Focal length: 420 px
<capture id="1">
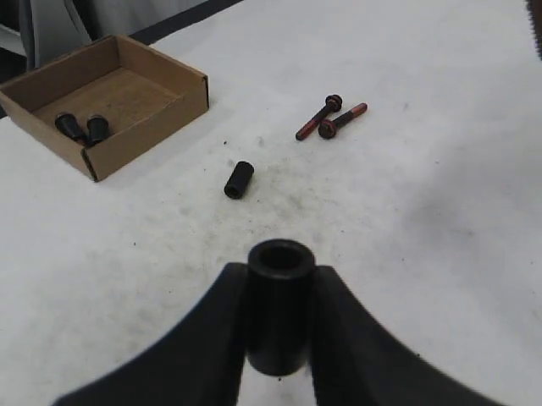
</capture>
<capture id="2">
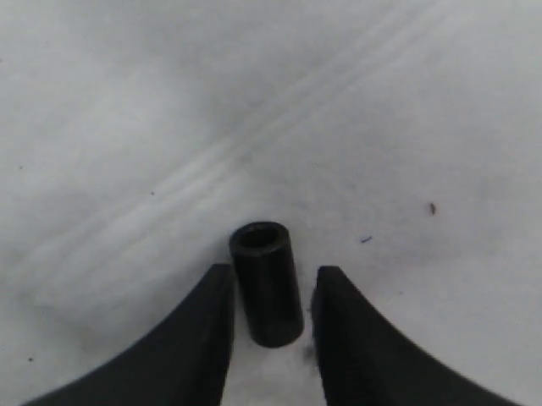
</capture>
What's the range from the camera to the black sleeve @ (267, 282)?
4.7 in.
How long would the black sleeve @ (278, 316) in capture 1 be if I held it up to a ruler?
I'd say 1.4 in.
